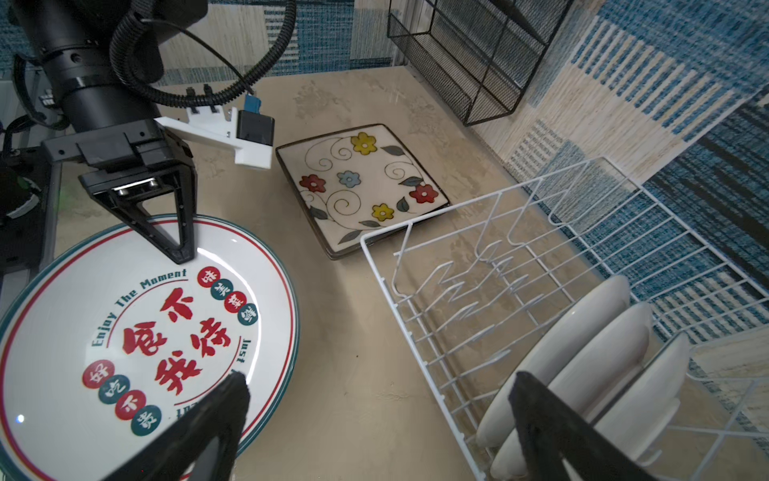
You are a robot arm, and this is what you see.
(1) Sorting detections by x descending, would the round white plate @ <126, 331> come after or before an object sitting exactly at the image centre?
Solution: After.
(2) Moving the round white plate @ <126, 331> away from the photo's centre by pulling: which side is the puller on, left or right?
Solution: Left.
